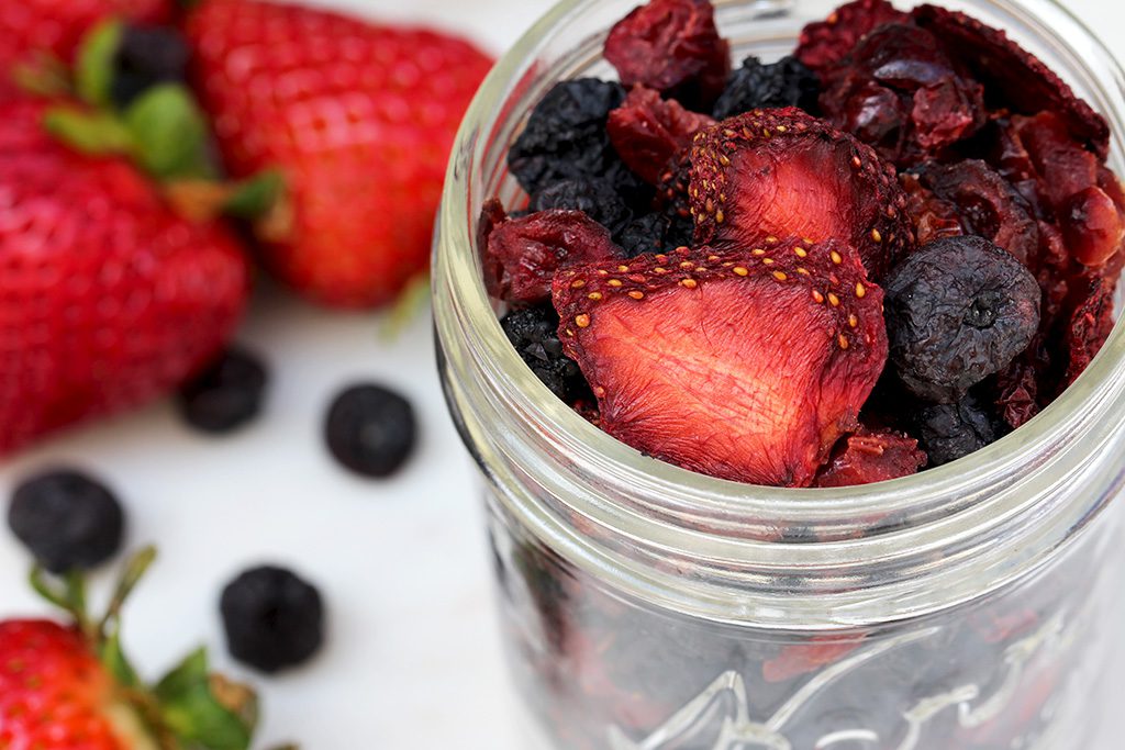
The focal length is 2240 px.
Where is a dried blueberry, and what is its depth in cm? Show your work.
Location: (958, 315)
Edges: (905, 384), (1005, 250)
Size in the image = √((1005 − 905)² + (384 − 250)²) = 167 px
True size ≈ 1.3 cm
Depth = focal length × true size / size in the image = 2240 × 1.3 / 167 = 17.4 cm
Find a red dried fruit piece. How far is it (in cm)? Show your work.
Location: (728, 355)
Edges: (559, 338), (881, 366)
Size in the image = √((881 − 559)² + (366 − 338)²) = 323 px
True size ≈ 2.5 cm
Depth = focal length × true size / size in the image = 2240 × 2.5 / 323 = 17.3 cm
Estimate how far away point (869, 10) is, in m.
0.196
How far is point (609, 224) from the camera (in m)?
0.184
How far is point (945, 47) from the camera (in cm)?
18.9
